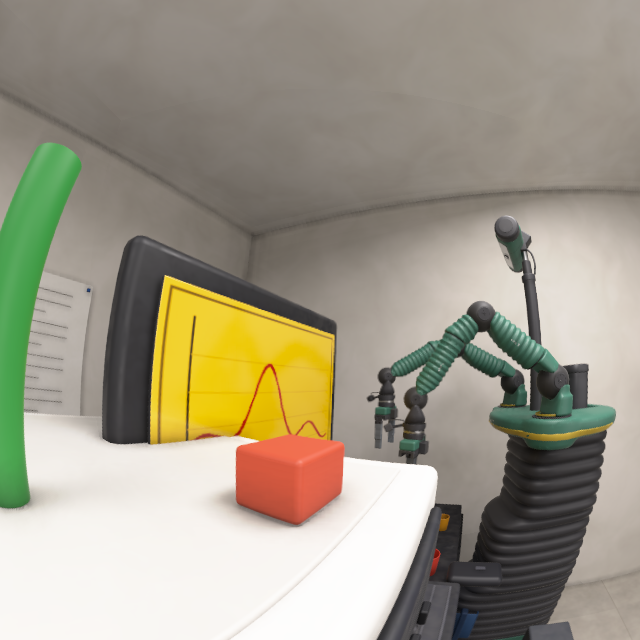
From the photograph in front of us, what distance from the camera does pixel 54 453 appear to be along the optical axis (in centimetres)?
22.0

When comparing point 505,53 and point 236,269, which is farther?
point 236,269

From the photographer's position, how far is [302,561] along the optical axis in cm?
14.5

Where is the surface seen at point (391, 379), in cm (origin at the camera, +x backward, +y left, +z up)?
(-107.7, -27.0, -22.5)

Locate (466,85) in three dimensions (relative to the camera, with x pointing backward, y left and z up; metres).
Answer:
(-0.899, -0.650, 1.040)

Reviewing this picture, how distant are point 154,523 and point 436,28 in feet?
4.783

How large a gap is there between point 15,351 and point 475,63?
1527 mm

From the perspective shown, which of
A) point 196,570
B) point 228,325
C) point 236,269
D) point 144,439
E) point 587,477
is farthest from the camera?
point 236,269

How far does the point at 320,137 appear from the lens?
137.0 centimetres

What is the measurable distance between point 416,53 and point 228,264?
1.986 meters

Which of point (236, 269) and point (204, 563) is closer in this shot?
point (204, 563)

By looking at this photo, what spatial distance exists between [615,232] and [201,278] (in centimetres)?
232.1

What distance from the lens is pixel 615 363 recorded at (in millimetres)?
1100

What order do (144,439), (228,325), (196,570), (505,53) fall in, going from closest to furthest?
(196,570), (144,439), (228,325), (505,53)

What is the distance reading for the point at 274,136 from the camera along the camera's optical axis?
1.364 m

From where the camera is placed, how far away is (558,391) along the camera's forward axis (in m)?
0.631

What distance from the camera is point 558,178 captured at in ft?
4.303

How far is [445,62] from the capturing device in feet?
2.648

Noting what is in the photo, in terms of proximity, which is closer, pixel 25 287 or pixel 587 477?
pixel 25 287

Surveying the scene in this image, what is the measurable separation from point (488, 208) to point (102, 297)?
2.448 metres

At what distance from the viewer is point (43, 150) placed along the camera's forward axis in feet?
0.427

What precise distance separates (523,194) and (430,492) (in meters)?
2.053

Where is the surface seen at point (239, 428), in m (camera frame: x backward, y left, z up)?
(-0.546, 0.161, -0.217)
